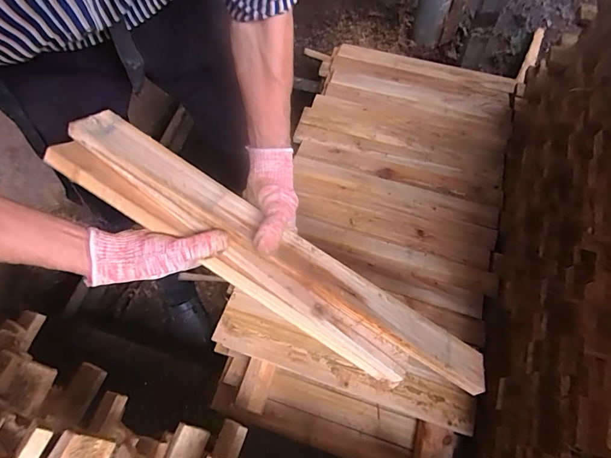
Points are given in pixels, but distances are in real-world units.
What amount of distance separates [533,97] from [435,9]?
538mm

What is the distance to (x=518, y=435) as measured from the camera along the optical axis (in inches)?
22.14

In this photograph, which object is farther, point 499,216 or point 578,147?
point 499,216

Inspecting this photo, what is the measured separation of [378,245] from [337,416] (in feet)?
1.17

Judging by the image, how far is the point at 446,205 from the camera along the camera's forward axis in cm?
85.0

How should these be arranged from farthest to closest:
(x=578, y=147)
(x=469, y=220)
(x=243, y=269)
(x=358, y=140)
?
(x=358, y=140)
(x=469, y=220)
(x=578, y=147)
(x=243, y=269)

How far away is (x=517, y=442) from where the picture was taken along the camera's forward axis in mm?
555

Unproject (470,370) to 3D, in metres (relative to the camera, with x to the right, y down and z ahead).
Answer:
(0.201, 0.173, 0.455)

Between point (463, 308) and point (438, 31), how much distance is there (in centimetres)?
103.6

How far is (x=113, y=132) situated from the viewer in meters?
0.44

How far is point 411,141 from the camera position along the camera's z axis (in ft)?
3.07

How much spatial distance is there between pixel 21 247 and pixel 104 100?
0.30 m

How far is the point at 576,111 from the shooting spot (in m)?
0.68

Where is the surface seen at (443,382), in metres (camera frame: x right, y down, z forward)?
(0.256, 0.284, 0.694)

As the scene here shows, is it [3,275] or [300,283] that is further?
[3,275]

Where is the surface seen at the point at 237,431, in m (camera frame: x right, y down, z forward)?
(-0.114, 0.338, 0.623)

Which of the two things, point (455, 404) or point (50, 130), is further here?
point (455, 404)

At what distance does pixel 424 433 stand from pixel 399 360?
0.35 metres

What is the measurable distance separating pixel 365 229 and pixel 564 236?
365 millimetres

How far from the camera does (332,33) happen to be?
1504 mm

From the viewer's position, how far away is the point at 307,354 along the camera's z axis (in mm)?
713

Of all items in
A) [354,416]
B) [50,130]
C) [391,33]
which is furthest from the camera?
[391,33]

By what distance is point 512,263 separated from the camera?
753 mm
